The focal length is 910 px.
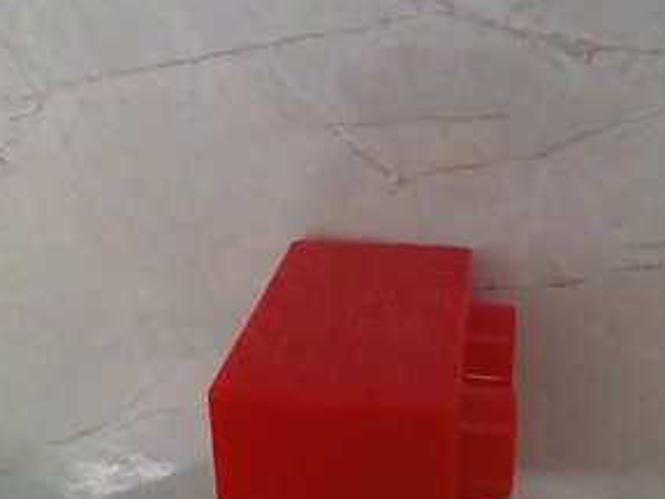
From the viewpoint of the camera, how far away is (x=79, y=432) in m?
0.118

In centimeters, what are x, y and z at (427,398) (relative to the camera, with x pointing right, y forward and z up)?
(0.7, 7.0, -1.1)

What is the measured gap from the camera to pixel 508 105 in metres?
0.088

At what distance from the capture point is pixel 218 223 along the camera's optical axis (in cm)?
10.1

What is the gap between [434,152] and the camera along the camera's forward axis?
9.2 centimetres

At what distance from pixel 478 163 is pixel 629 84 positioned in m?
0.016

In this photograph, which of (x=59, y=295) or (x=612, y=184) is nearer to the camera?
(x=612, y=184)

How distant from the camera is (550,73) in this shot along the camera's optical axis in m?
0.086

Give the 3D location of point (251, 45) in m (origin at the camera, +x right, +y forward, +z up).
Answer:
(-0.008, 0.092, 0.020)

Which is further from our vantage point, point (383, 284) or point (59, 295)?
point (59, 295)

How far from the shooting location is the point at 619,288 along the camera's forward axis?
92 millimetres

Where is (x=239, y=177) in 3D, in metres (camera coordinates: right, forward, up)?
(-0.010, 0.098, 0.008)

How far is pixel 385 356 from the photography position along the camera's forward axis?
75 mm

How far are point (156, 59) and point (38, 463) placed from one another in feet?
0.193

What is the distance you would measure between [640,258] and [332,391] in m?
0.038

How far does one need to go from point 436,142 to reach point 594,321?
25mm

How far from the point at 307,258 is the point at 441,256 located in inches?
0.54

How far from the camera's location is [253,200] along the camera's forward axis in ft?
0.325

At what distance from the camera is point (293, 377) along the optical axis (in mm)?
73
